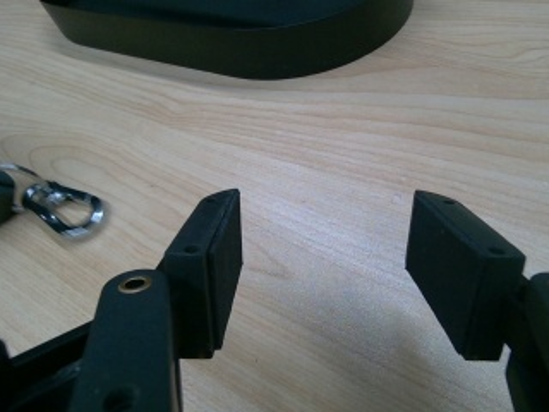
**Question:** Tell me the distance from the camera to the clip @ column 64, row 208. Give it in m.
**Answer:** 0.183 metres.

**Question:** How far would I have to move to get from the surface at column 6, row 109 to the clip @ column 64, row 208 in a straight line (m)?
**Answer:** 0.121 metres.

**Question:** Check whether the distance from the camera to the surface at column 139, row 212 exceeds 0.4 metres.
**Answer:** No.

**Question:** Compute the depth of the surface at column 287, row 258 in camera coordinates. Give it in m.
**Answer:** 0.140 metres.

